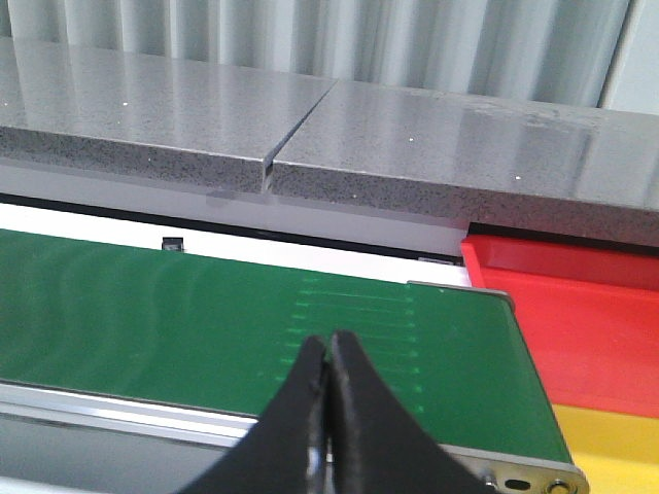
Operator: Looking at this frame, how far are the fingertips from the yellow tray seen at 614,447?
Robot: 29.8 cm.
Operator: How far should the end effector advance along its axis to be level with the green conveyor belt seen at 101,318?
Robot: 17.2 cm.
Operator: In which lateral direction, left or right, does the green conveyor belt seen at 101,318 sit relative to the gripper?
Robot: Left.
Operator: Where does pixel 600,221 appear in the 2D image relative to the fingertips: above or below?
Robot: Above.
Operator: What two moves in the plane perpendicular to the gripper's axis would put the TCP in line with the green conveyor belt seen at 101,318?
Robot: Left 14.0 cm, then down 8.4 cm.
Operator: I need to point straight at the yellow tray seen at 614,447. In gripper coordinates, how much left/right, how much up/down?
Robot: Right 18.1 cm, then down 17.2 cm.
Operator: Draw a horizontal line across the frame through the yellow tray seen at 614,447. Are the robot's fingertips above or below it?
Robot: Above.
